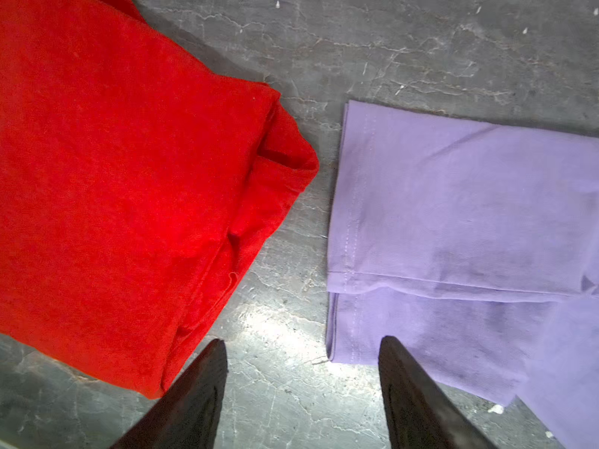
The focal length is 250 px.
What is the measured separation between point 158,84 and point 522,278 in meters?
0.291

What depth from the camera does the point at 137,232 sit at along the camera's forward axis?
0.551ft

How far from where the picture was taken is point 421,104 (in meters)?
0.186

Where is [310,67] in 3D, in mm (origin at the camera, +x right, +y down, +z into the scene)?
(9, -110, 183)

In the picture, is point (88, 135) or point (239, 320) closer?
point (88, 135)

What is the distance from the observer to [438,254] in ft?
0.630

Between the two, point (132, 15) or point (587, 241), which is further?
point (587, 241)

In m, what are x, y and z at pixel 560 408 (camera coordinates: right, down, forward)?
(0.214, 0.141, 0.207)

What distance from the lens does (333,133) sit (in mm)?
187

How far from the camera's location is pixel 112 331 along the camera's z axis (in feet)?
0.549

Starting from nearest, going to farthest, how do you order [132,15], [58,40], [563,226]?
[58,40]
[132,15]
[563,226]

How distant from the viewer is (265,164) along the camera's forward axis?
0.165m

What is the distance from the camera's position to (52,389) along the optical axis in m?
0.200

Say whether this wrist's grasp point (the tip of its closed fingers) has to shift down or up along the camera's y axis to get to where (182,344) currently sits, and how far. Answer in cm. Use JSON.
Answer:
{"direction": "down", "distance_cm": 3.4}

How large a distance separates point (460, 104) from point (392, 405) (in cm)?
19.7

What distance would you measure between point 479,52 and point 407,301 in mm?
187

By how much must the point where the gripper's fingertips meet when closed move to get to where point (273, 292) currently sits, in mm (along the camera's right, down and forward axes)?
(-21, 2, 100)

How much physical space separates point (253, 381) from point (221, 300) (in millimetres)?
71

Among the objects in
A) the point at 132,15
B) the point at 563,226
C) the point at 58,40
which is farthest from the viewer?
the point at 563,226

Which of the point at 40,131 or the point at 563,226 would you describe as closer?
the point at 40,131

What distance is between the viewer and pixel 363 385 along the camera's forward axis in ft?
0.668

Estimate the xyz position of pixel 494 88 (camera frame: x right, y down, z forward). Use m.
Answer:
(0.150, -0.098, 0.186)

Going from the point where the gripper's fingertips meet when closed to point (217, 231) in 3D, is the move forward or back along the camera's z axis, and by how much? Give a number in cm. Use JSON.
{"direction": "forward", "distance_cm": 7.5}

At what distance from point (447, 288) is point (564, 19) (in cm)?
21.5

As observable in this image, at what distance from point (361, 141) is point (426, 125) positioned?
2.00 inches

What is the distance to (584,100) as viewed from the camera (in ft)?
0.617

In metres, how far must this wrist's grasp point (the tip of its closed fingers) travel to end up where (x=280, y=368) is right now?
0.122
